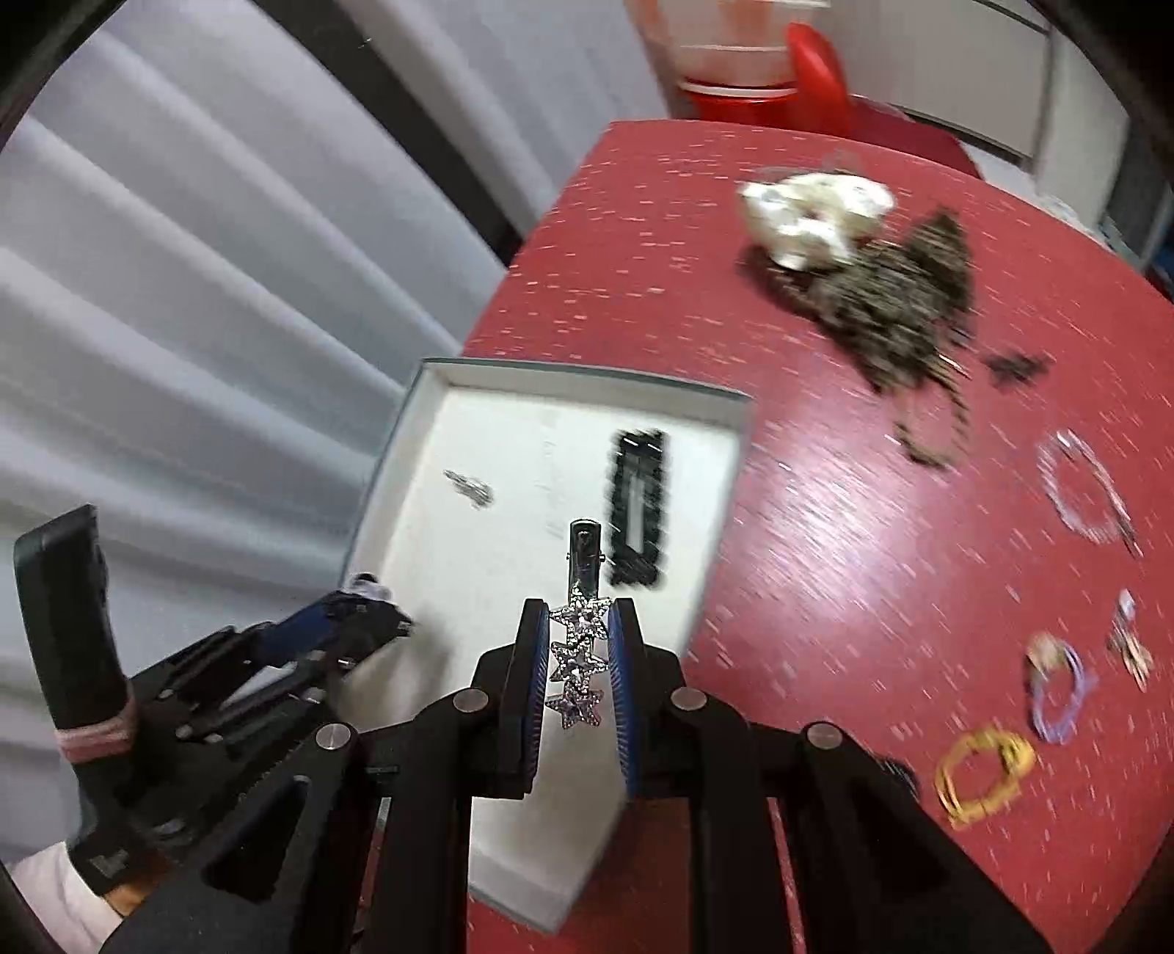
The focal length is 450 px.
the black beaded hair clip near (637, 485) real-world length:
0.076 m
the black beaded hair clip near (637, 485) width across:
0.025 m
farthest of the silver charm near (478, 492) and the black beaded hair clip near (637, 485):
the silver charm
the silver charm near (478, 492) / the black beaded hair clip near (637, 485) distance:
0.097 m
